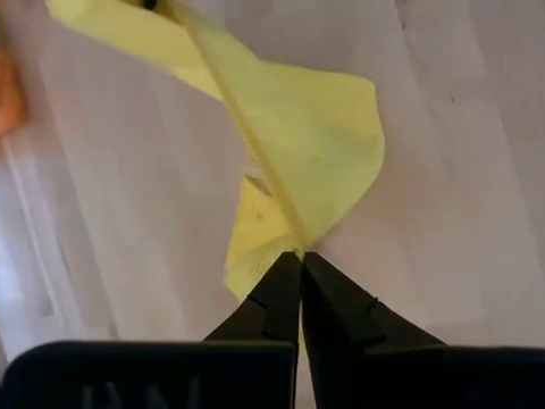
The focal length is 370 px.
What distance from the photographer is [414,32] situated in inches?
11.51

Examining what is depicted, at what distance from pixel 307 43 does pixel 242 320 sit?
304 millimetres

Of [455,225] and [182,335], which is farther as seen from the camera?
[182,335]

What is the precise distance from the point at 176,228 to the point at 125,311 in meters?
0.124

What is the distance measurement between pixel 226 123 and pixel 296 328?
0.311 meters

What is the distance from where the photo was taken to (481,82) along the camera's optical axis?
0.924 feet

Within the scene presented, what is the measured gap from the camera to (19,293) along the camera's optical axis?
1.542ft

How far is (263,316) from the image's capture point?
0.066 m

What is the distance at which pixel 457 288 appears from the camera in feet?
0.990

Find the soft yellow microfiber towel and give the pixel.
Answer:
(290, 148)

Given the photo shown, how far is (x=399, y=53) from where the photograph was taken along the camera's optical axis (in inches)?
11.72

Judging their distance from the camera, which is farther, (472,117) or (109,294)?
(109,294)

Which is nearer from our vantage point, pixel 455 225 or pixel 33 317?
pixel 455 225

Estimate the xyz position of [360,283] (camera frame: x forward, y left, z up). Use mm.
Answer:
(327, -78, -70)

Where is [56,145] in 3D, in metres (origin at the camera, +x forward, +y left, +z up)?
(0.423, 0.254, 0.069)

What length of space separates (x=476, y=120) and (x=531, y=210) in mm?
80

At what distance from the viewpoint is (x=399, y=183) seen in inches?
12.13

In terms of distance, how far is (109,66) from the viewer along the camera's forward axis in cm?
38.7
